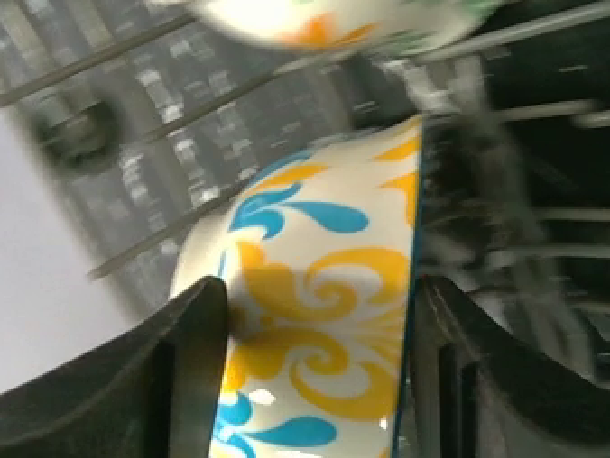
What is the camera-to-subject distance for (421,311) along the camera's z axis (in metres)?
0.137

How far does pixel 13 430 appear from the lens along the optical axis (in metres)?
0.070

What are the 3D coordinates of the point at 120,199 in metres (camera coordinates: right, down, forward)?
(-0.135, -0.022, 0.531)

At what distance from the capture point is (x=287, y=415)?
0.137 m

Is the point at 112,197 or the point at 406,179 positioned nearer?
the point at 406,179

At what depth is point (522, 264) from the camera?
206 mm

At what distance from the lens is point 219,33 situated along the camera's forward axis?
27.6 centimetres

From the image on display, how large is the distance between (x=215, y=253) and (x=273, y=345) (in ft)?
0.094

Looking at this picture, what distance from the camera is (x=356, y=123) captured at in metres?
0.237

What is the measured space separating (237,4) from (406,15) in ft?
0.116

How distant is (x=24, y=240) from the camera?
77.1 cm

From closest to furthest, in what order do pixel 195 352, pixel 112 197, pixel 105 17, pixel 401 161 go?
pixel 195 352 < pixel 401 161 < pixel 105 17 < pixel 112 197

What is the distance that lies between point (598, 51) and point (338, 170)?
0.062 m

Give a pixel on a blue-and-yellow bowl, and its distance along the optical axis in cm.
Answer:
[313, 401], 13.4 cm

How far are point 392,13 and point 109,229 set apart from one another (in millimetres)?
505

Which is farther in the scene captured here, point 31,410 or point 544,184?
point 544,184

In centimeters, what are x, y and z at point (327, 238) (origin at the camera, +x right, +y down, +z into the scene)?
(0.4, 0.2, 13.6)

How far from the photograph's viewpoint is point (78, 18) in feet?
1.279
